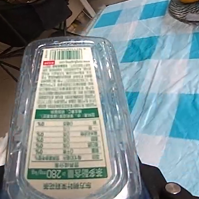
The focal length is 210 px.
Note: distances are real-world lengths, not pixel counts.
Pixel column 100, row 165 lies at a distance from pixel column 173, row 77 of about 19.8 cm.
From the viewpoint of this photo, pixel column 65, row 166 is 6.9 cm away.
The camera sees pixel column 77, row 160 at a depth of 7.1 cm.
